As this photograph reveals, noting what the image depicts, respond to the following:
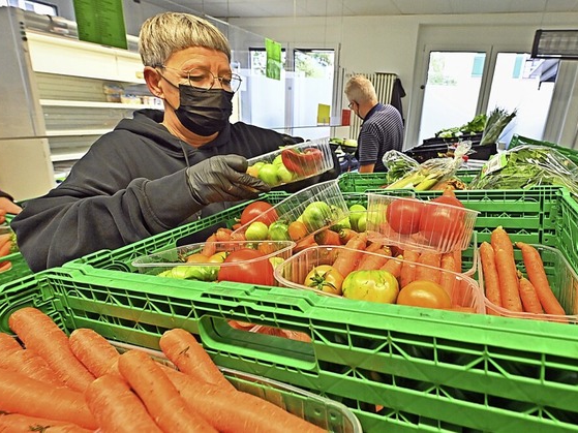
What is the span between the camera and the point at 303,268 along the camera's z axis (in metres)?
0.74

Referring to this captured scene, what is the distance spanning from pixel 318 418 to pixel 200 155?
3.70 ft

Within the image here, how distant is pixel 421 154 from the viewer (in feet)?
8.95

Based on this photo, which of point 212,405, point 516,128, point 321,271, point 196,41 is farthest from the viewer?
point 516,128

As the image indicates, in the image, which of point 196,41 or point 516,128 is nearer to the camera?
point 196,41

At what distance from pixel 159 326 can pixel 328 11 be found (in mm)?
5859

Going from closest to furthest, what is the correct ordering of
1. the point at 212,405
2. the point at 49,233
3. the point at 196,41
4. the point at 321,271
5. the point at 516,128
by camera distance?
the point at 212,405 < the point at 321,271 < the point at 49,233 < the point at 196,41 < the point at 516,128

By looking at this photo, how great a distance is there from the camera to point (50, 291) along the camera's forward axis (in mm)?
649

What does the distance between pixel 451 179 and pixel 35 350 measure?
4.78ft

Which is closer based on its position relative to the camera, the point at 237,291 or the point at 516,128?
the point at 237,291

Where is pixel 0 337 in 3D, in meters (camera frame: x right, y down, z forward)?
(-0.47, 0.20, 0.57)

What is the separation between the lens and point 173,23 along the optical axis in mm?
1190

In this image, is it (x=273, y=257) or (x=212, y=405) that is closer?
(x=212, y=405)

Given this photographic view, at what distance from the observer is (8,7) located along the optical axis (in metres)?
2.46

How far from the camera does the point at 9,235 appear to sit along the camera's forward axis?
1.46 metres

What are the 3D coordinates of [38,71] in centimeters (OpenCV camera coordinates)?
(-211, -122, 293)

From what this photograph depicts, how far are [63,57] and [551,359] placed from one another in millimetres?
3879

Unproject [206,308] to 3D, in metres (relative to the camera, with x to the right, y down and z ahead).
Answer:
(-0.12, 0.13, 0.50)

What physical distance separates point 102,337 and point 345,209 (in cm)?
72

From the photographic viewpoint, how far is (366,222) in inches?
38.7

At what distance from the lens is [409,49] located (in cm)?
519

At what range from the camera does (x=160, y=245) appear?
33.4 inches

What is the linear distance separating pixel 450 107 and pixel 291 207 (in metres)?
5.42
